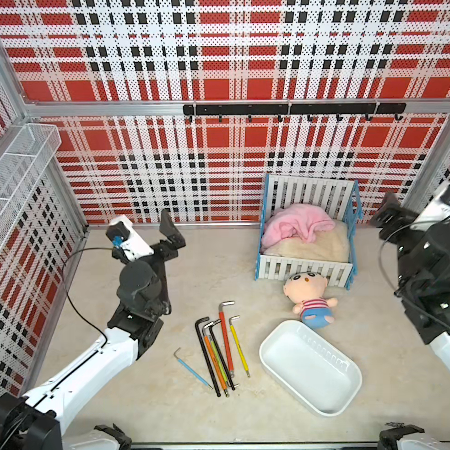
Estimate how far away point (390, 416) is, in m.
0.818
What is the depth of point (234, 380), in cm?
87.8
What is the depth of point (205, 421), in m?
0.820
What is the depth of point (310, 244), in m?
1.045
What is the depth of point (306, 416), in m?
0.825
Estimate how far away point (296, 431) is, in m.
0.794
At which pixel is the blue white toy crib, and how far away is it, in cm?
(306, 231), 101.3 cm
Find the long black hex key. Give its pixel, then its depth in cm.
(197, 324), 97.3 cm
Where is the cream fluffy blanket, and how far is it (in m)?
(332, 243), 1.063 m
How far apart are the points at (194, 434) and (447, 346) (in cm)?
58.6
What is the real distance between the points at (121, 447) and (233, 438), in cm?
26.9
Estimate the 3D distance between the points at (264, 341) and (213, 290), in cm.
25.9
